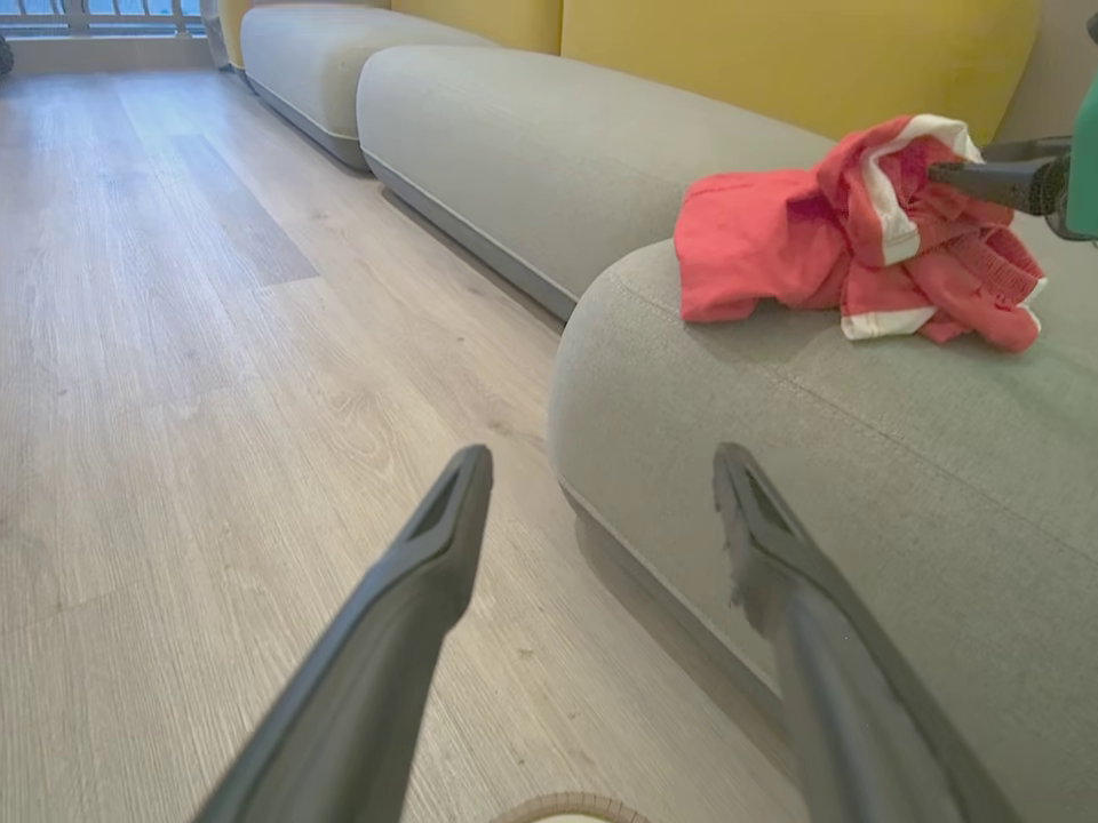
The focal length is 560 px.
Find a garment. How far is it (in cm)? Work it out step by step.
Pixel: (846, 236)
Edge pixels: (682, 211), (1015, 237)
Span in pixels = sqrt((1015 - 682)^2 + (237 - 211)^2) = 334 px
Real span ≈ 23.6 cm
Distance from the camera = focal length * real span / span in pixels = 560 * 23.6 / 334 = 39.6 cm
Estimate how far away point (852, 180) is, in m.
0.35
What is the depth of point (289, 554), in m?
0.60
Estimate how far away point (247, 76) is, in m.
2.21
